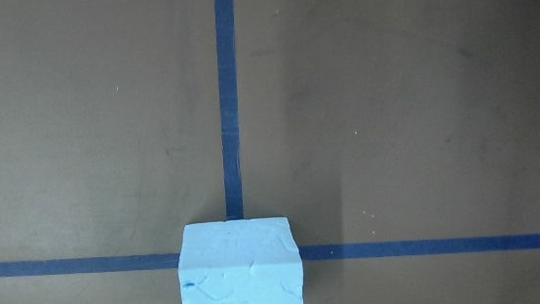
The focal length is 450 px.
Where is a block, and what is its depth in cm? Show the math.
Position in the image: (240, 267)
Opposite edges: (182, 302), (301, 294)
Size in pixels = √((301 - 182)² + (302 - 294)²) = 119 px
Actual size ≈ 5.7 cm
Distance from the camera = focal length × actual size / size in pixels = 450 × 5.7 / 119 = 21.6 cm
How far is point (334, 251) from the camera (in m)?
0.275
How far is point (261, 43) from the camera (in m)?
0.243
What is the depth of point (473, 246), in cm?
27.5
